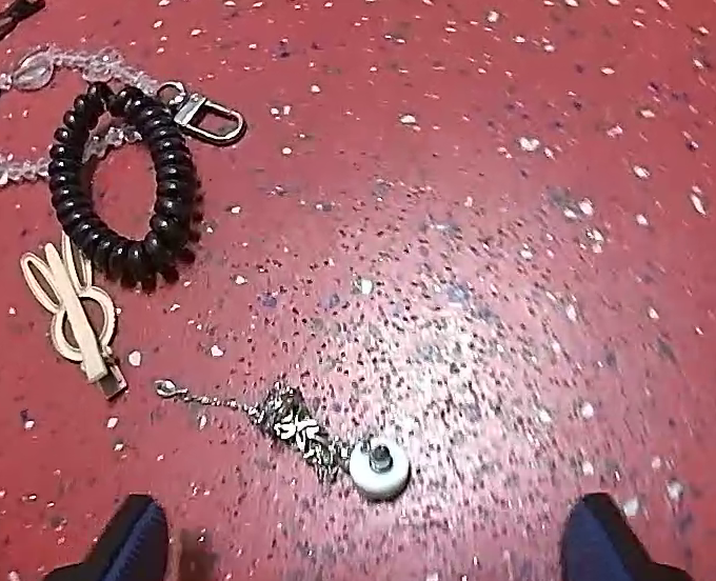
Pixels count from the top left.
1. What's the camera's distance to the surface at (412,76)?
roughly 17.5 centimetres
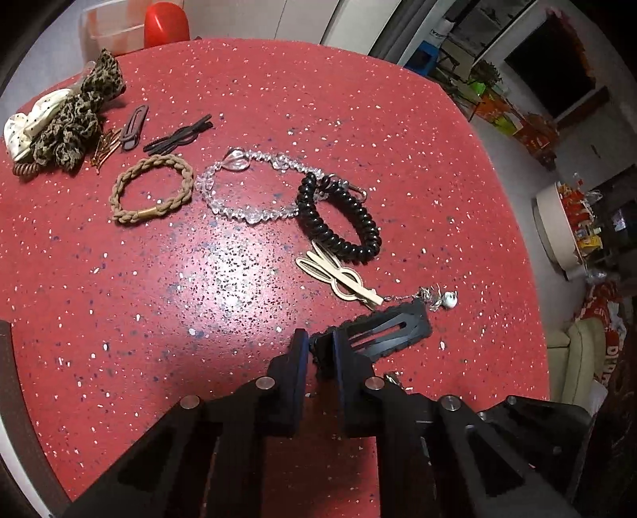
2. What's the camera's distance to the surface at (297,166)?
roughly 15.6 centimetres
